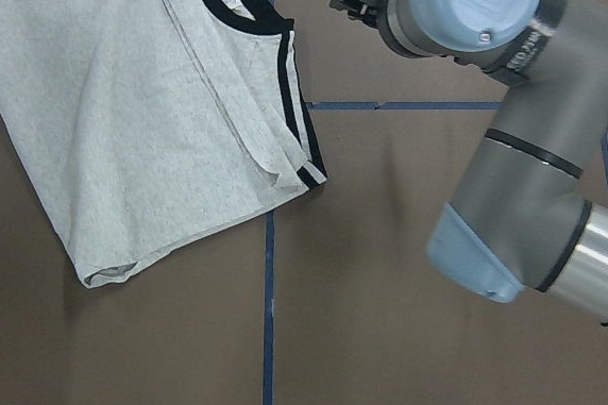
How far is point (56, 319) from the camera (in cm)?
80.1
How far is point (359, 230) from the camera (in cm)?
84.5
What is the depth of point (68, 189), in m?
0.84
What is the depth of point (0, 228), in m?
0.84
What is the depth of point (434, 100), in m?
0.90
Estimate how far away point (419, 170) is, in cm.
86.6
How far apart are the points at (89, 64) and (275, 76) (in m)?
0.23
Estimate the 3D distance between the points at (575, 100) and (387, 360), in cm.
38.2
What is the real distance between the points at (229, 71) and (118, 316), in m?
0.31
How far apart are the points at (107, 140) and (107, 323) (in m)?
0.21
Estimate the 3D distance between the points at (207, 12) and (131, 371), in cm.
44.3
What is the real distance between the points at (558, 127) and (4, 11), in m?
0.70
